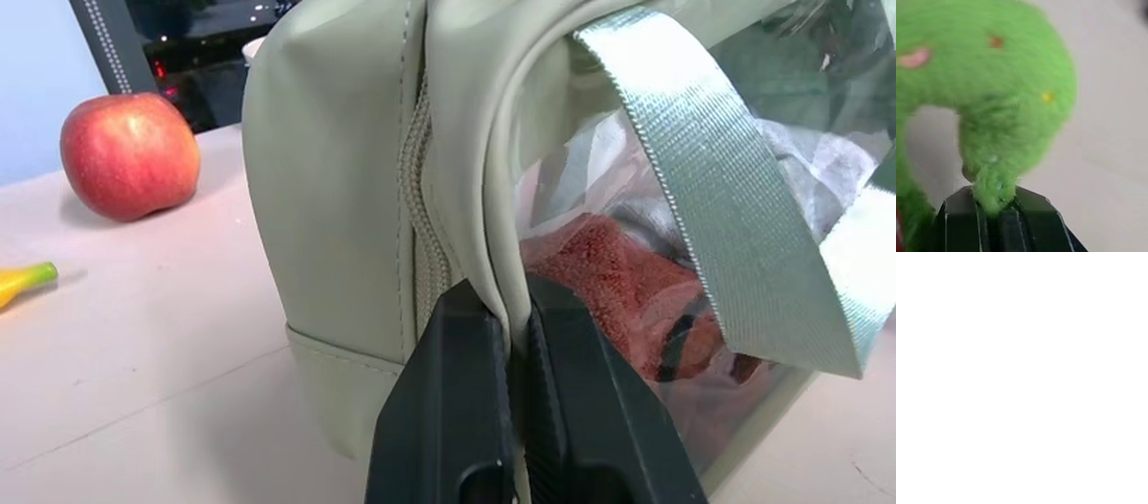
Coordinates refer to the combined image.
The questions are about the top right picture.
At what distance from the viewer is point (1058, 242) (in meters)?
0.069

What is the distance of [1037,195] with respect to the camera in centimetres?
8.5

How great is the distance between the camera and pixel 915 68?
7.8 cm

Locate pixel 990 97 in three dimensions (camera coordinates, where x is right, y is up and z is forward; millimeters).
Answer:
(-6, 6, 82)

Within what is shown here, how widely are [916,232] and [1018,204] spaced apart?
0.88 inches

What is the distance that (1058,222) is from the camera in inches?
2.92

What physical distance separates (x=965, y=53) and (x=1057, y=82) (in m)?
0.022

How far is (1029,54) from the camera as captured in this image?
85 millimetres

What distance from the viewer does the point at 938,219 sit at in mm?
73

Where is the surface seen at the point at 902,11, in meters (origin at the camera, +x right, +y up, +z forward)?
(-0.025, 0.024, 0.082)

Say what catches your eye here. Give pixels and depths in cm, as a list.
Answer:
- green plush keychain [953,102]: 8.2 cm

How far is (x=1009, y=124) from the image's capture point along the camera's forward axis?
0.274 ft

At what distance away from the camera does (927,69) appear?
0.259ft

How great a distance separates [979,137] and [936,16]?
0.026m
